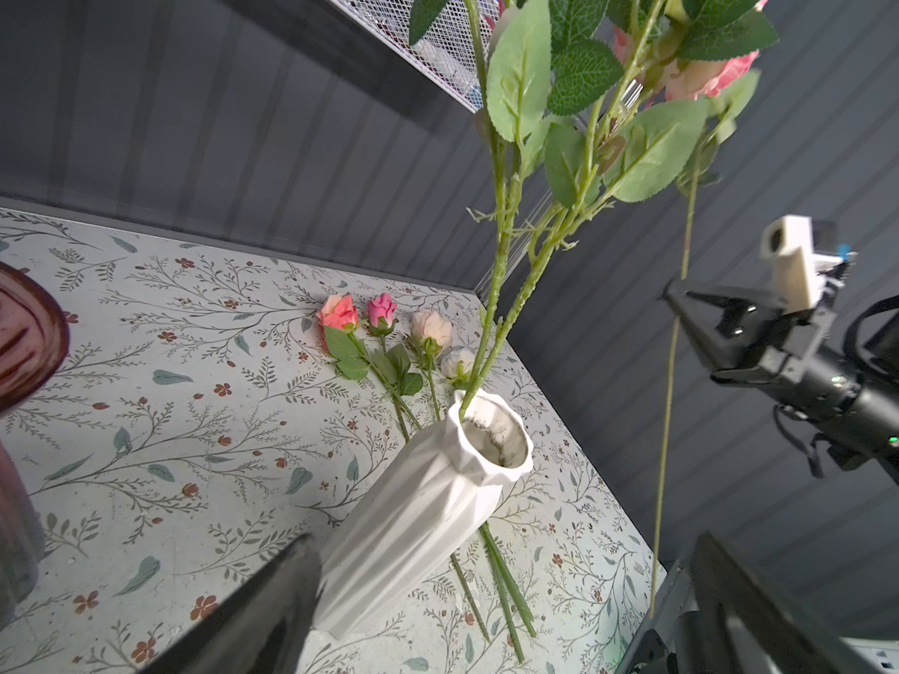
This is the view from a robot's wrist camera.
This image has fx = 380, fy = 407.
Quick check: is the white vase at (425, 506) left or right of the hand in the frame?
[A] left [B] right
A
Considering only the image's vertical axis, to reach the white vase at (425, 506), which way does the leaf at (518, 73) need to move?
[A] down [B] up
A
Relative to the white vase at (425, 506), is the leaf at (518, 73) closer to or farther from the camera?
[A] farther [B] closer
B
